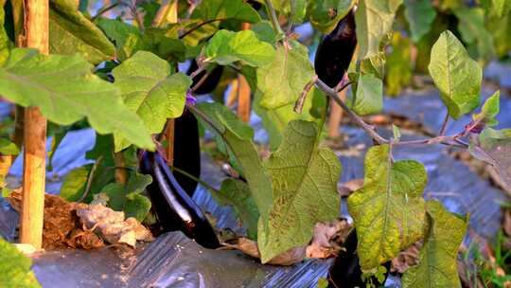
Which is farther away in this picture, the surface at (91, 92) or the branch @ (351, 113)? the branch @ (351, 113)
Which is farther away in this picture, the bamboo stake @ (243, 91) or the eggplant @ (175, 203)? the bamboo stake
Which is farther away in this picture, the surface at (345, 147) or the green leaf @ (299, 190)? the surface at (345, 147)
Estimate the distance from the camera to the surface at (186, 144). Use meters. approximately 2.00 meters
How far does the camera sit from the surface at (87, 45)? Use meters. approximately 1.75 meters
